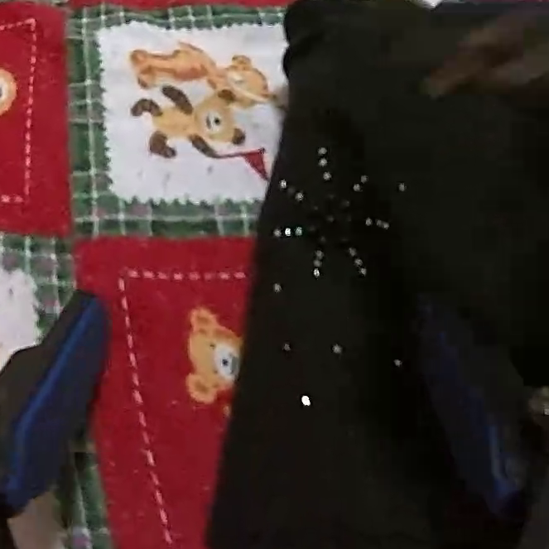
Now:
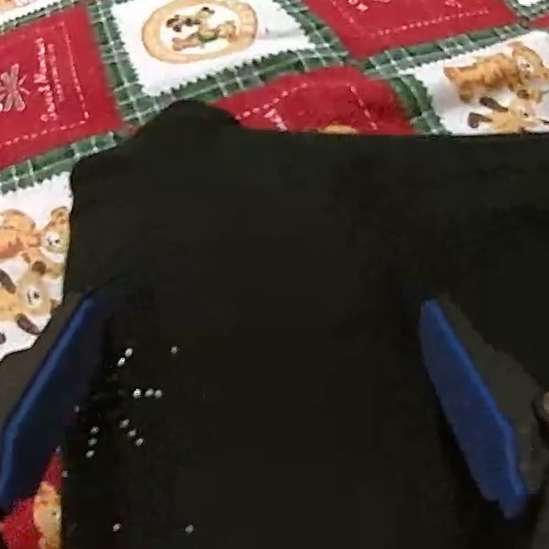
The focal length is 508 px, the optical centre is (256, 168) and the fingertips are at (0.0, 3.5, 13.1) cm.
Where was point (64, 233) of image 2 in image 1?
[249, 77]
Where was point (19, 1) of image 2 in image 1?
out of view
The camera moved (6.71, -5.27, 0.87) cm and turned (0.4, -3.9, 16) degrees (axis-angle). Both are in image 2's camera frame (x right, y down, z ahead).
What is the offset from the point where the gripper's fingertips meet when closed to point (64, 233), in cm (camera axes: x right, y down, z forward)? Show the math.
Same point in image 1: (249, 77)
Lens distortion: significant, but it mostly cancels in the depth
With the camera's turn undone = (249, 77) rotated by (-0.4, 3.9, -16) degrees = (259, 81)
Shift in x = 259 - 64 = 195 px
Pixels from centre = 259 - 256 = 3 px
Depth = (focal length × move right - pixels from centre × move ahead) / shift = (508 × 6.71 - 3 × 0.87) / 195 = (3408.68 - 2.61) / 195 = 3406.07 / 195 = 17.5 cm
Right of the camera ≈ -7.0 cm
Down from the camera ≈ 2.4 cm
Offset = (right, down, depth) - fingertips = (-7.0, 2.4, 17.5) - (0.0, 3.5, 13.1) = (-7.0, -1.1, 4.4) cm
Would the fingertips close on that exact spot? no
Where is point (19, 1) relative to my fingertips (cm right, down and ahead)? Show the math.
Same point in image 1: out of view, so can't triangulate
Estimated depth ≈ 25.6 cm
Right of the camera ≈ -13.5 cm
Down from the camera ≈ -9.6 cm
Offset = (right, down, depth) - fingertips = (-13.5, -9.6, 25.6) - (0.0, 3.5, 13.1) = (-13.5, -13.1, 12.5) cm
Would the fingertips close on that exact spot? no
